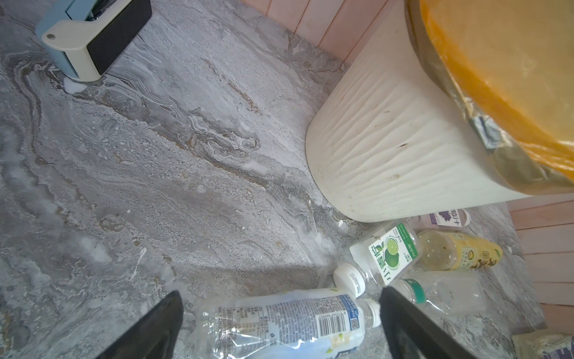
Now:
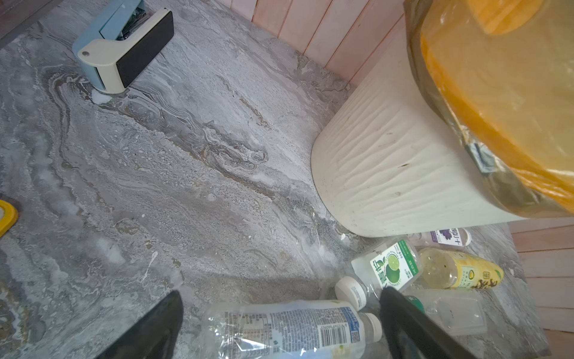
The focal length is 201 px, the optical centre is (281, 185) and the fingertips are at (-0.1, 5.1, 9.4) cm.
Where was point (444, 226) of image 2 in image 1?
[444, 208]
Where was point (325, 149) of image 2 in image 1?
[319, 133]
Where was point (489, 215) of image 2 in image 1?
[491, 194]
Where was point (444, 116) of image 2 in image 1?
[446, 88]
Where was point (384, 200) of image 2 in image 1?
[382, 183]
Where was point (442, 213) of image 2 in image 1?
[442, 194]
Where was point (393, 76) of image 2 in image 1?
[390, 48]
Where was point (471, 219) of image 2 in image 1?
[473, 199]
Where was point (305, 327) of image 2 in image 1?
[302, 318]
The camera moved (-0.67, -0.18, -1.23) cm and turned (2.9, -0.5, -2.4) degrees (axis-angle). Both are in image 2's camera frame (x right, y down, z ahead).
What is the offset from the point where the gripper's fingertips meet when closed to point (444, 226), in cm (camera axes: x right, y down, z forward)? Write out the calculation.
In image 1: (444, 208)
Lens distortion: small
Without the rotation = (444, 208) rotated by (-2.9, 0.5, 2.4) degrees = (447, 226)
Shift in x = 447 - 444 = 3 px, too small to triangulate
Estimated depth ≈ 24.3 cm
Right of the camera ≈ 19.7 cm
Down from the camera ≈ 4.7 cm
Offset = (right, down, depth) - fingertips = (19.7, 4.7, 24.3) - (-0.1, 5.1, 9.4) = (19.8, -0.4, 14.9) cm
Between the fingers? no
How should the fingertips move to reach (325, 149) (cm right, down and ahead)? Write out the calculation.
In image 1: (319, 133)
Lens distortion: small
Without the rotation = (319, 133) rotated by (-2.9, 0.5, 2.4) degrees = (322, 145)
Shift in y = 145 - 149 = -4 px, too small to triangulate
Estimated depth ≈ 31.7 cm
Right of the camera ≈ 6.9 cm
Down from the camera ≈ -5.3 cm
Offset = (right, down, depth) - fingertips = (6.9, -5.3, 31.7) - (-0.1, 5.1, 9.4) = (7.0, -10.4, 22.3) cm
Between the fingers? no
